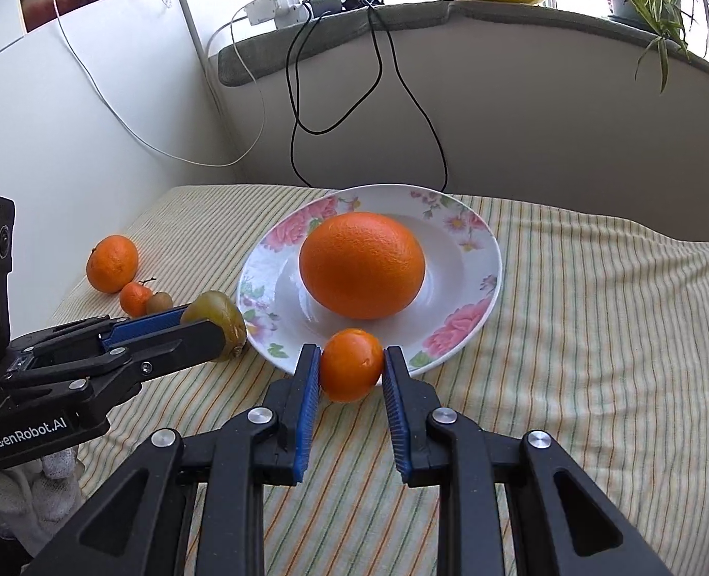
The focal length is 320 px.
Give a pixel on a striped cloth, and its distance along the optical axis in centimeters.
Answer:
(603, 340), 15.9 centimeters

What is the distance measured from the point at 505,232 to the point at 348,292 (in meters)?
0.15

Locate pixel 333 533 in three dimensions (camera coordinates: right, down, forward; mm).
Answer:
(-9, 123, 124)

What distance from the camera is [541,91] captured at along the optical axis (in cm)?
30.3

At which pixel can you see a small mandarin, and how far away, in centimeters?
(350, 371), 10.9 centimeters

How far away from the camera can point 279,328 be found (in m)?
0.20

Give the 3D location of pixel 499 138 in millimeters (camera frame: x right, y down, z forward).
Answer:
(208, -210, 384)

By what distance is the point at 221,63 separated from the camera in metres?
0.44

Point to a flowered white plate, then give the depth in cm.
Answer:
(475,258), 19.8 cm

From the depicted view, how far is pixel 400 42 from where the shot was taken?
1.082 feet

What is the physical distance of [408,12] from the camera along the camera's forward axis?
0.29 meters

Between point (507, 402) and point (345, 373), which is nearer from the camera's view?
point (345, 373)

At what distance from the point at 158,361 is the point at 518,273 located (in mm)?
228

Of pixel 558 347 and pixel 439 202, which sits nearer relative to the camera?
pixel 558 347

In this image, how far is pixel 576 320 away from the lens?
176mm

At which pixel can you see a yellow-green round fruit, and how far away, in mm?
[214, 310], 137 mm

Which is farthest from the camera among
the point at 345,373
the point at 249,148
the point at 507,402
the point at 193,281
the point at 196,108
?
the point at 249,148

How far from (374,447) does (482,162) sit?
42.5cm

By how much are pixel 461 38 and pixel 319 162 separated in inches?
12.92

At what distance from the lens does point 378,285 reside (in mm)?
169

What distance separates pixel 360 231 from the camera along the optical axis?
0.561 ft
